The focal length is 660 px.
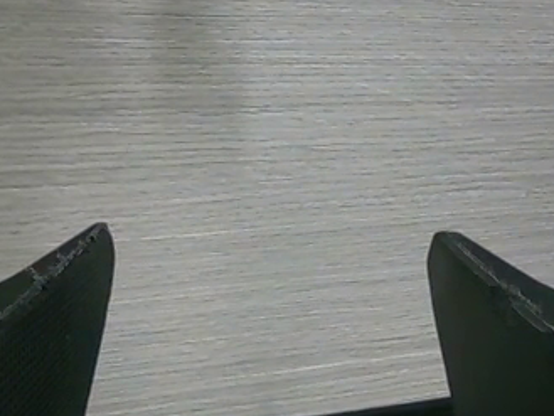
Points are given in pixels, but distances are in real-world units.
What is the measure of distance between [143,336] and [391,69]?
0.540ft

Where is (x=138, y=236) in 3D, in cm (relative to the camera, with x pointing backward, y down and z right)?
(-29.0, 1.2, -6.0)

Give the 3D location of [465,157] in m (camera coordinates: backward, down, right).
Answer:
(-0.319, -0.025, 0.092)

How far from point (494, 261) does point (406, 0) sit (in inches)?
7.68

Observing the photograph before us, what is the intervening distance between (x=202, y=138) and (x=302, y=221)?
0.202 ft

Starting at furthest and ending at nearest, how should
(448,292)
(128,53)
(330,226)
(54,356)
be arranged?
(330,226) > (128,53) > (448,292) > (54,356)

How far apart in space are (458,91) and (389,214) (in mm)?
67

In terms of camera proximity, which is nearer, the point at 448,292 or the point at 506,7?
the point at 448,292

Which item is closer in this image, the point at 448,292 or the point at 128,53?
the point at 448,292

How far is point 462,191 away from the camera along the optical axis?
32.5 cm

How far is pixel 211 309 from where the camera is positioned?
311 mm

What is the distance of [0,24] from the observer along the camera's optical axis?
247 millimetres

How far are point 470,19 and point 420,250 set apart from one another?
0.114 m

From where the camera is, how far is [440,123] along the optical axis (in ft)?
1.015

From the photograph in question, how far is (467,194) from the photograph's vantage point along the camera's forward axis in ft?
1.071

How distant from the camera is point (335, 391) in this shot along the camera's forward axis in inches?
13.59

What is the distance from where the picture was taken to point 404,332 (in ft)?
1.131

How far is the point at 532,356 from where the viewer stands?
9.1cm

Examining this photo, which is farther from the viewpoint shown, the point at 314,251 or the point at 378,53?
the point at 314,251

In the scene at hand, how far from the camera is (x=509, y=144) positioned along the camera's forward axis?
323mm

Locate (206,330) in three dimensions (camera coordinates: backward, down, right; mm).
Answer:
(-314, 57, -33)

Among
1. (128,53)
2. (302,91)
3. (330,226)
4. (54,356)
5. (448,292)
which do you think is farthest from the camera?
(330,226)
